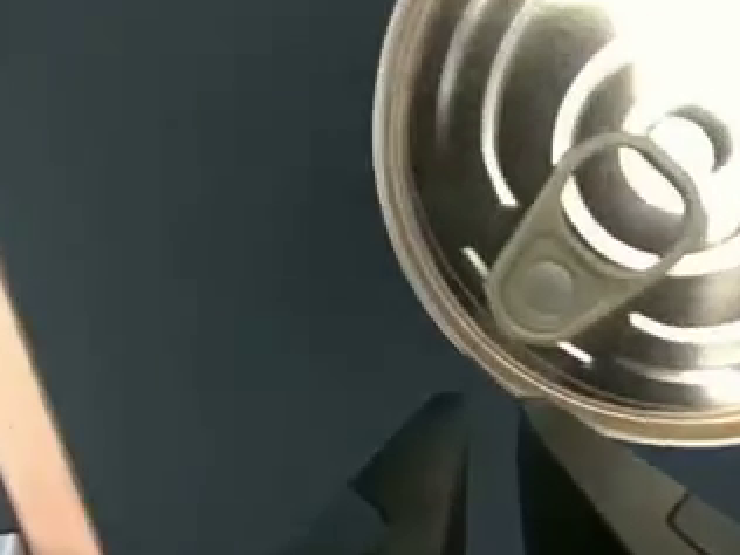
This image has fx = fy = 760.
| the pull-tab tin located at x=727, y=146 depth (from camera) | 127 mm |
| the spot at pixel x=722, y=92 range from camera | 125 mm |
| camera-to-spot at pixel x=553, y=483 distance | 83 mm |
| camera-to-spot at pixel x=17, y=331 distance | 175 mm |
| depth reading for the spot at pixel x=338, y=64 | 147 mm |
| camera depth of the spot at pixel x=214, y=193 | 158 mm |
